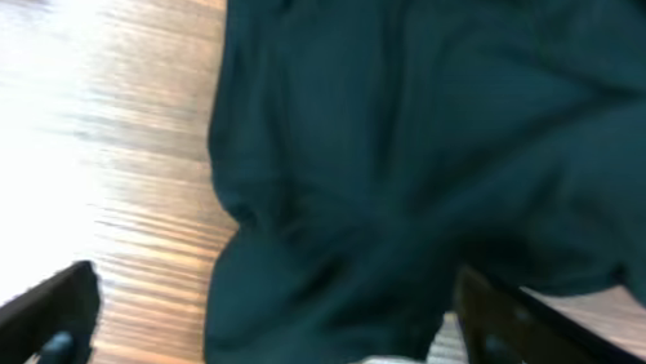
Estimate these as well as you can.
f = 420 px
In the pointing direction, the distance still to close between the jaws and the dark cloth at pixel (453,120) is 0.158 m.
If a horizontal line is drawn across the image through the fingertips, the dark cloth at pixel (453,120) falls above it.
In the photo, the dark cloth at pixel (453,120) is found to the right of the gripper.
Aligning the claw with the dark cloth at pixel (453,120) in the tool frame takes 0.104 m right and 0.031 m down.
